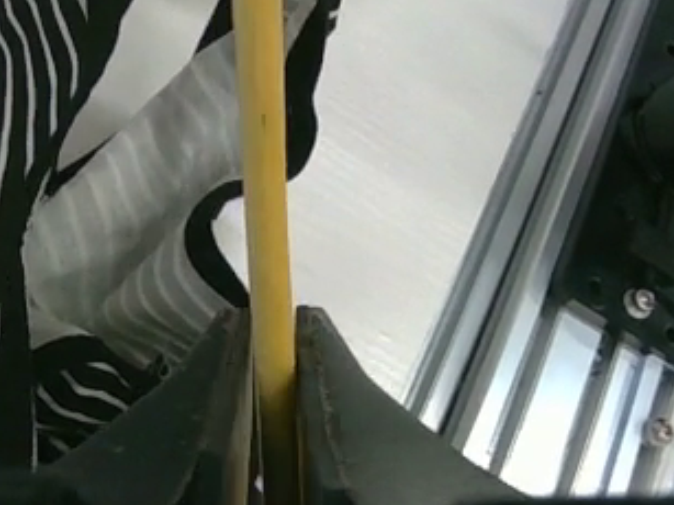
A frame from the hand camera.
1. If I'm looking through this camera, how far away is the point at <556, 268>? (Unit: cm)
37.8
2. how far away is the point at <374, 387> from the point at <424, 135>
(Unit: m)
0.279
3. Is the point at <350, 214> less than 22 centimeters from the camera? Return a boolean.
false
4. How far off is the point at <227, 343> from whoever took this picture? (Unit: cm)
12.3
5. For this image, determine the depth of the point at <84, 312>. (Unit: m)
0.271
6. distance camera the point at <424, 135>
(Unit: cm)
37.6
